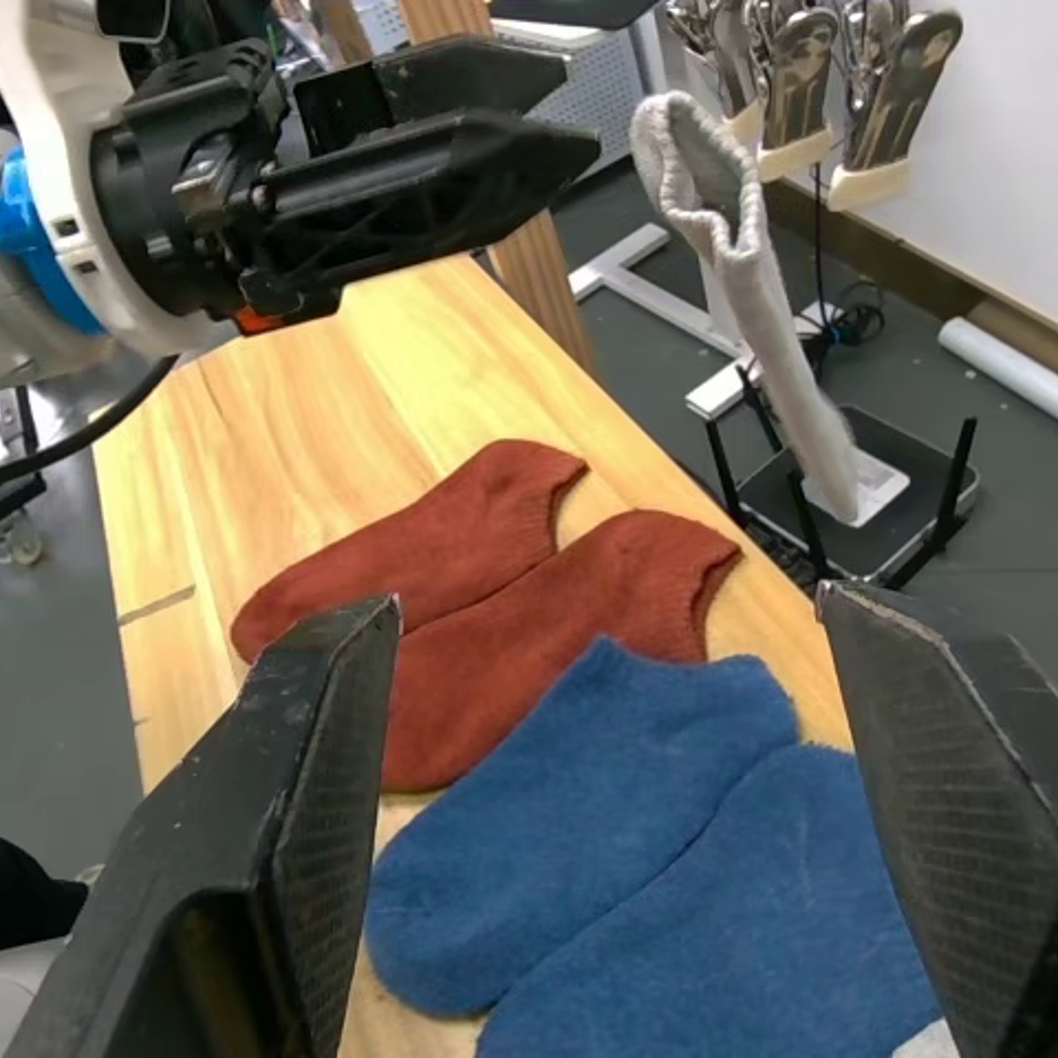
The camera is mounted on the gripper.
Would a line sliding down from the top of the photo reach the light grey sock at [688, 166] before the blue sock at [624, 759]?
yes

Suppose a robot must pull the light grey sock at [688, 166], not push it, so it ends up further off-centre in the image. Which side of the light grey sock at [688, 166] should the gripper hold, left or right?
right

